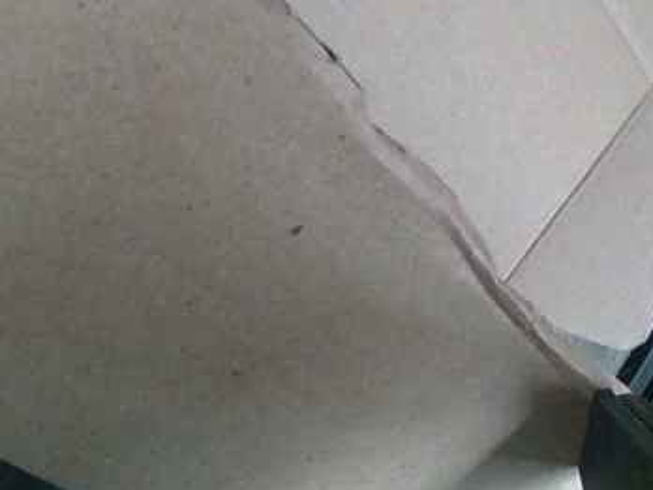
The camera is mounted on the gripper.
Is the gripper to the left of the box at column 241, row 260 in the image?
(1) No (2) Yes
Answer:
1
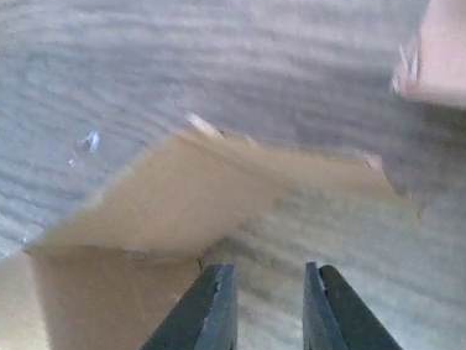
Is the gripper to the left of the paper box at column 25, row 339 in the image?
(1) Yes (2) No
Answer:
2
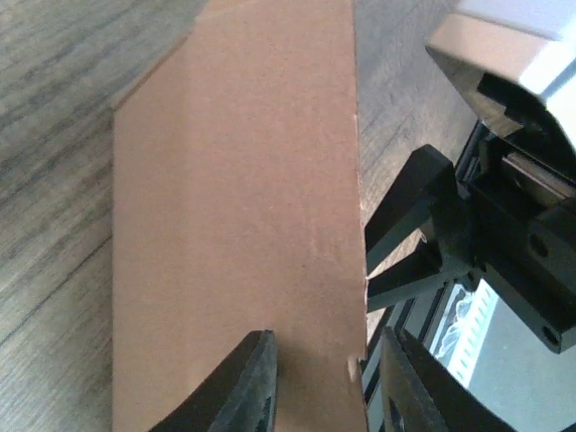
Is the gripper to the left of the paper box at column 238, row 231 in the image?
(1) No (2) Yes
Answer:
1
